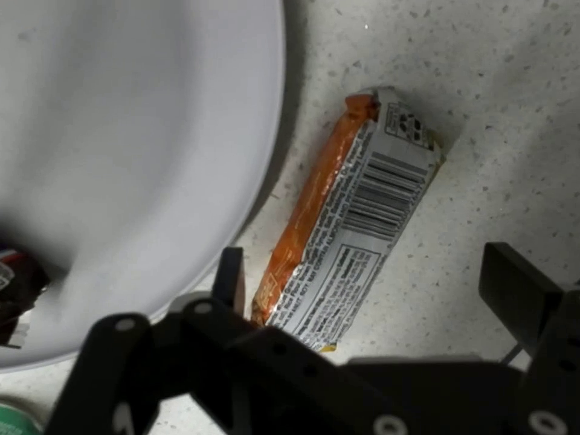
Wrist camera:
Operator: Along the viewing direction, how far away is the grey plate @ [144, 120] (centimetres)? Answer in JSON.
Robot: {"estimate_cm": 16.9}
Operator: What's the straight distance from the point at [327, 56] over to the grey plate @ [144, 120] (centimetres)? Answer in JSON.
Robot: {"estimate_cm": 7.5}
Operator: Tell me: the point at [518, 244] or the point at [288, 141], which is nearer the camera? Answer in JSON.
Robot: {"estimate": "point at [288, 141]"}
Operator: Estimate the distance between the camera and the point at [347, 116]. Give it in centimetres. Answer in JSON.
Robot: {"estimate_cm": 17.0}
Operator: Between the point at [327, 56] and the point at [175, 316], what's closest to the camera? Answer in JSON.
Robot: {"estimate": "point at [175, 316]"}
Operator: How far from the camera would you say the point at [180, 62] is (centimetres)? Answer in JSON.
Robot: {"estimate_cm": 16.1}
